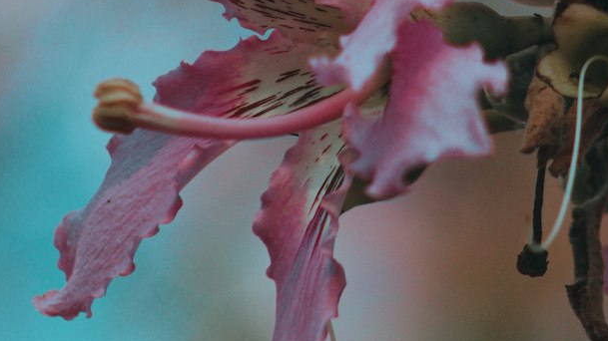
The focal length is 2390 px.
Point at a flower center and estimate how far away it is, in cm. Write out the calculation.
Pixel: (186, 123)
Edges: (93, 114), (362, 102)
Apparent size = sqrt((362 - 93)**2 + (114 - 102)**2) = 269 px
True size ~ 3.6 cm
Depth = focal length * true size / apparent size = 2390 * 3.6 / 269 = 32.0 cm
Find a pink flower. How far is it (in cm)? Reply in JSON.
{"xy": [261, 75], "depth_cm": 36.7}
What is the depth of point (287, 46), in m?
0.367
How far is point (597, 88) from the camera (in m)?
0.338
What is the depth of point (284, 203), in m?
0.354
